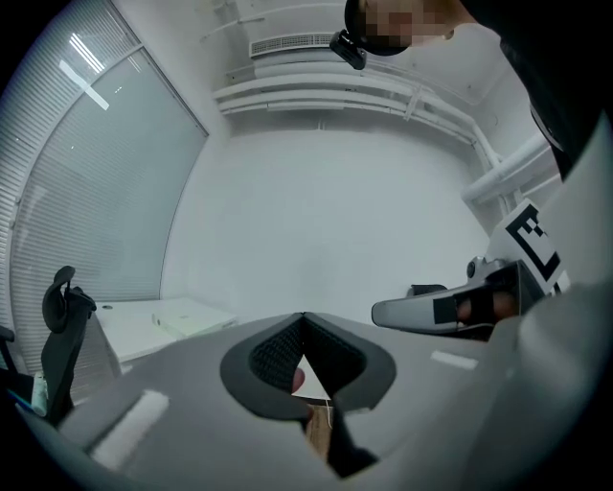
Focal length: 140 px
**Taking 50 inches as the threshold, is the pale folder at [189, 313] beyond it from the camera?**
No.

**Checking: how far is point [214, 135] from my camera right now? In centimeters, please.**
116.4 centimeters.

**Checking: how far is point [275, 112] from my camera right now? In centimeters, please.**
144.9 centimeters.

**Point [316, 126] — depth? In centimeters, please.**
133.0 centimeters.

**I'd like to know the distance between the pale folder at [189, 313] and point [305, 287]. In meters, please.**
0.787 meters.

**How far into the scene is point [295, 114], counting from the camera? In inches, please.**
55.1 inches.

